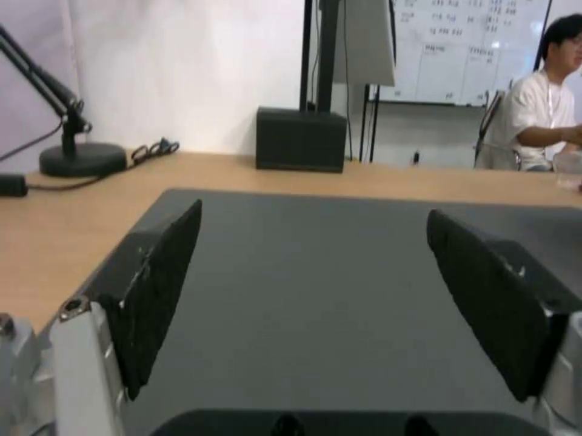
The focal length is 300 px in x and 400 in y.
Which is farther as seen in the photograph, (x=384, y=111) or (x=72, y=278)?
(x=384, y=111)

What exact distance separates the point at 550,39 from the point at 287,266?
2.586 metres

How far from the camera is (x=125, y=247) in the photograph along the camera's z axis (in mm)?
95

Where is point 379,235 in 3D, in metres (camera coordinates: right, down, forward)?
(0.125, 0.016, 0.412)

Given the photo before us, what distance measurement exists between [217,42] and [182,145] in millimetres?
209

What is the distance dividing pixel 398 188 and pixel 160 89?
0.586 meters

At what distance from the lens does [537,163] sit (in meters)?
1.861

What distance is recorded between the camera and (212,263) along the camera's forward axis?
1.071 ft

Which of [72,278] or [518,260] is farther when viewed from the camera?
[72,278]

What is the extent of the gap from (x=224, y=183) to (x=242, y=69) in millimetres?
275

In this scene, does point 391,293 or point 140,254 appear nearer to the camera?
point 140,254

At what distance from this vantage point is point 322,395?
0.202 m

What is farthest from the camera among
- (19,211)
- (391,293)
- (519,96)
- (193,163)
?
(519,96)

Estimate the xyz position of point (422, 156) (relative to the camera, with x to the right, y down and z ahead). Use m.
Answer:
(1.433, -0.511, 3.179)

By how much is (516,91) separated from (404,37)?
1.024m

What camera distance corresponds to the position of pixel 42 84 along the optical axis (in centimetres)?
53.0

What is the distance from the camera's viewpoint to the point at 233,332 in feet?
0.804

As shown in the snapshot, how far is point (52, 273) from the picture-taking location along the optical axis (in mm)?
295

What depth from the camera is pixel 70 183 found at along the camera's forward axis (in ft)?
1.680

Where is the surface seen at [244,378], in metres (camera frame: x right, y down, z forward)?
(-0.033, 0.085, 0.210)

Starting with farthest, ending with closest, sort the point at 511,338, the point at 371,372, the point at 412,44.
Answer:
the point at 412,44
the point at 371,372
the point at 511,338

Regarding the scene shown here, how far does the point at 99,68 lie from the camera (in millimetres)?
703

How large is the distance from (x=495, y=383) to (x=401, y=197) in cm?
36.3
